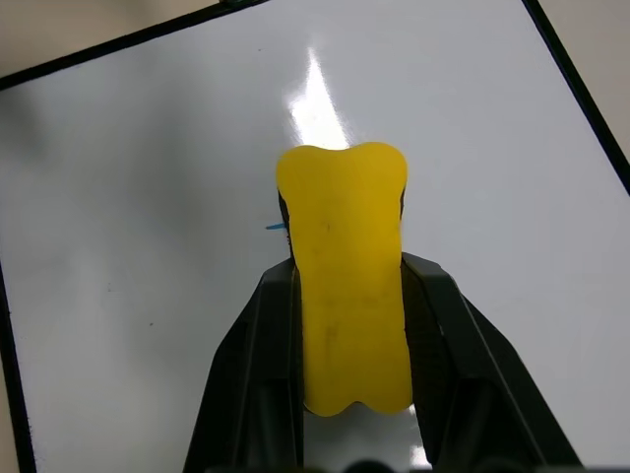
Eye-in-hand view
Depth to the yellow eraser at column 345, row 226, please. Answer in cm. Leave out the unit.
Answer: 9.4
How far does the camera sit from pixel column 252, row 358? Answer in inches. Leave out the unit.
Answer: 2.5
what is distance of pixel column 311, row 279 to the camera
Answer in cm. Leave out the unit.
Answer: 8.9
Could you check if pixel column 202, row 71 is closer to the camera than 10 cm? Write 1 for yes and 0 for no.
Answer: 0
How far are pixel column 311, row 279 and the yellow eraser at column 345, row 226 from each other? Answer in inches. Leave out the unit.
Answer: 0.6
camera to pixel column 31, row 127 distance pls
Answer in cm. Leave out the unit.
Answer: 13.0
